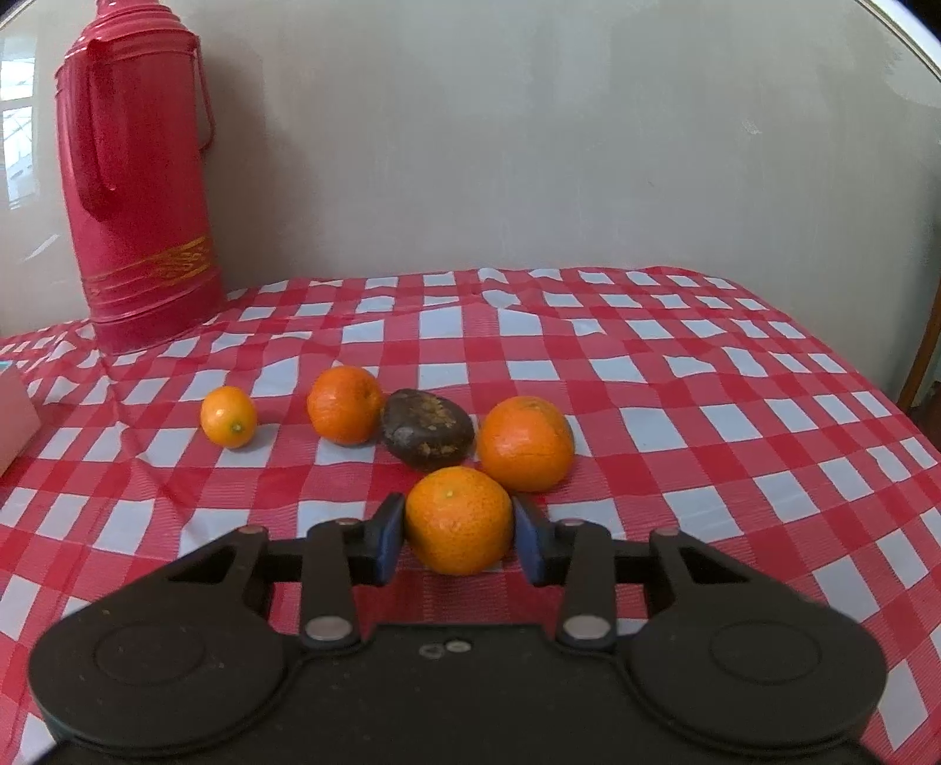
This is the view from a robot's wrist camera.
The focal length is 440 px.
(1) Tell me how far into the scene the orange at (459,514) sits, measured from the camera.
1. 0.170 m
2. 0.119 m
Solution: 2
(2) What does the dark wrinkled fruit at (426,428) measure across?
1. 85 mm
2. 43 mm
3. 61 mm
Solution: 2
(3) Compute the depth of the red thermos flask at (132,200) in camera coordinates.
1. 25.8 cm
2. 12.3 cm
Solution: 1
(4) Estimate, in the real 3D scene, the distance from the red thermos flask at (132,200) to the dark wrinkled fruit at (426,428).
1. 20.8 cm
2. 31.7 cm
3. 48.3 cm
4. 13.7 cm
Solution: 2
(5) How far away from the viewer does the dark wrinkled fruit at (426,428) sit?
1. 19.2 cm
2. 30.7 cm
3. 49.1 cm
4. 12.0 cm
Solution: 1
